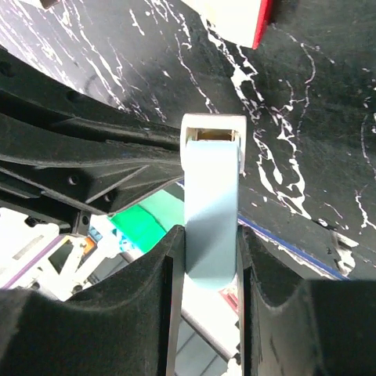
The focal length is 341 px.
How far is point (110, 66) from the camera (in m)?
0.287
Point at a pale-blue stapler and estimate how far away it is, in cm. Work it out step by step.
Location: (212, 197)
Edge pixels: (206, 289), (213, 115)
Size in the image = sqrt((213 - 206)**2 + (289 - 115)**2) = 174 px
True size ~ 7.0 cm
Distance = focal length * true size / size in the image = 341 * 7.0 / 174 = 13.7 cm
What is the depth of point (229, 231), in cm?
13.1
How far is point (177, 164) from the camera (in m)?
0.197
